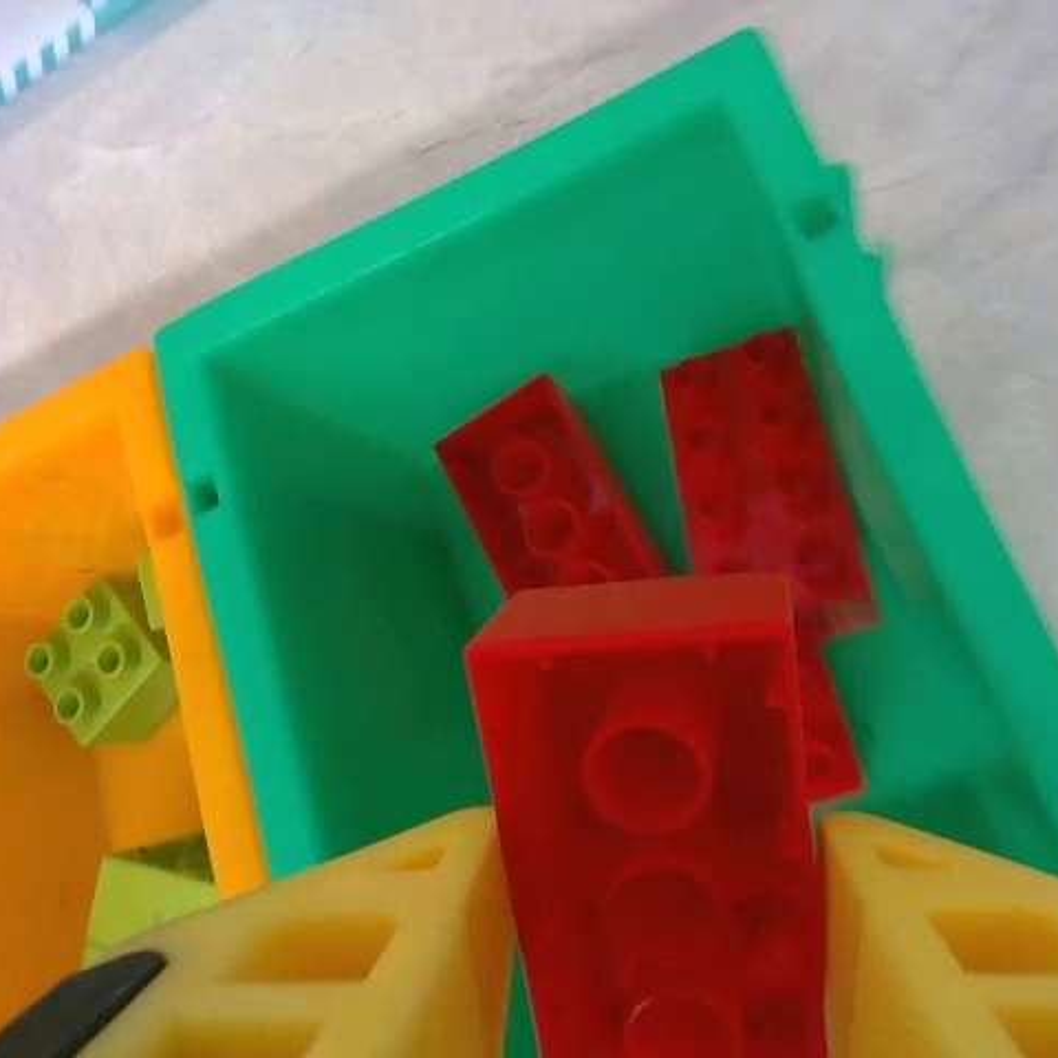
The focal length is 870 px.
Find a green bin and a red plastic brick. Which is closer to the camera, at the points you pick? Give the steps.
Green bin: at (616, 243), depth ~ 16.0 cm
Red plastic brick: at (655, 860), depth ~ 8.7 cm
Depths: 8.7 < 16.0
Closer: red plastic brick
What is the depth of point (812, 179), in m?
0.13
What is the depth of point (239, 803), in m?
0.14
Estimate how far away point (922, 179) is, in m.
0.20
